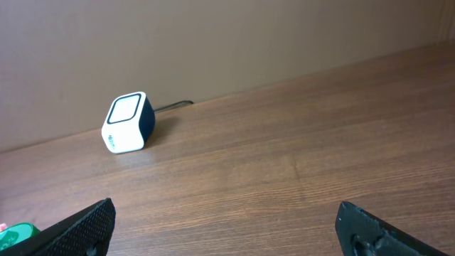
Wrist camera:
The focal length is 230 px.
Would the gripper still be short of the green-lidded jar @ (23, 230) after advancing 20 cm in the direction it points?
no
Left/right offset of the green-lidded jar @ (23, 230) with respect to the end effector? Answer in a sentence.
The horizontal offset in the image from the tool tip to the green-lidded jar @ (23, 230) is 0.215 m to the left.
